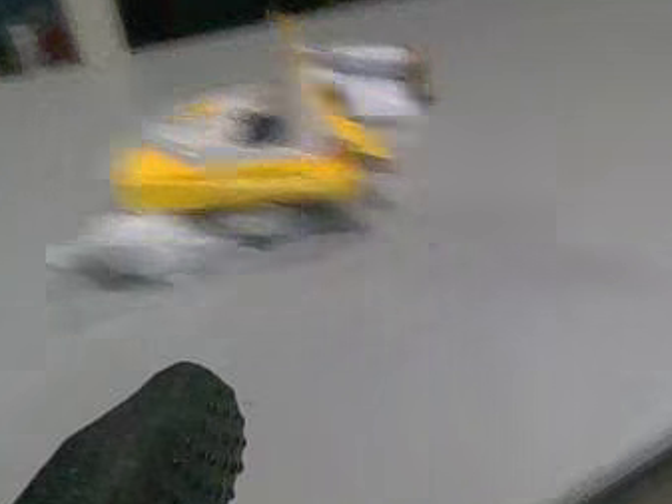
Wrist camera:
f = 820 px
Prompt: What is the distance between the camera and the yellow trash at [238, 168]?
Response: About 39.6 cm

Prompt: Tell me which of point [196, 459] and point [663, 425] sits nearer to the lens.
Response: Point [196, 459]

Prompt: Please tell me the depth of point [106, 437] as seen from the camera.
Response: About 8.1 cm

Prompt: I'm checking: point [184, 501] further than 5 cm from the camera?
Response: Yes

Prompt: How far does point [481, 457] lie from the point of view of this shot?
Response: About 25.4 cm

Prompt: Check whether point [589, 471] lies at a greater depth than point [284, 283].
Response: No

